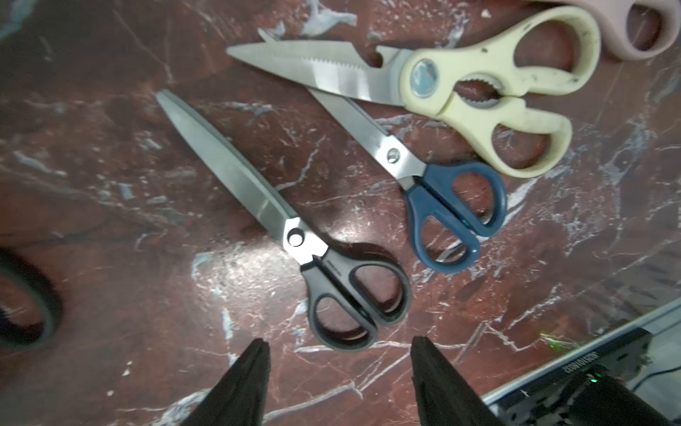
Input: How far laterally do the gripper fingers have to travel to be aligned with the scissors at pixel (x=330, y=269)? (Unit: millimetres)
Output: 6 mm to the left
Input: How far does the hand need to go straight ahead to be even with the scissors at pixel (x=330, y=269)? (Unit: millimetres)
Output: ~44 mm
